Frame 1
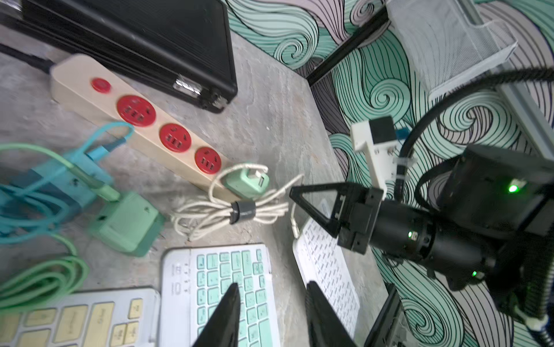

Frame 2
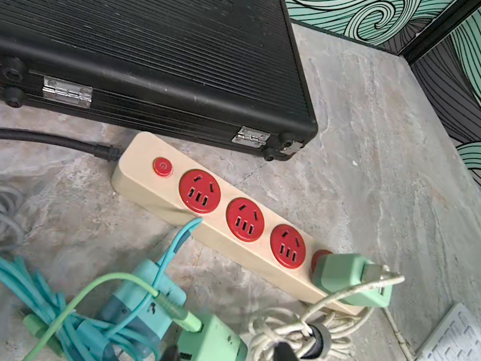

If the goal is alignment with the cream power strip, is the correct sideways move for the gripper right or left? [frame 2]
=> left
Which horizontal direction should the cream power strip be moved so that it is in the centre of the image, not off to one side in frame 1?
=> right
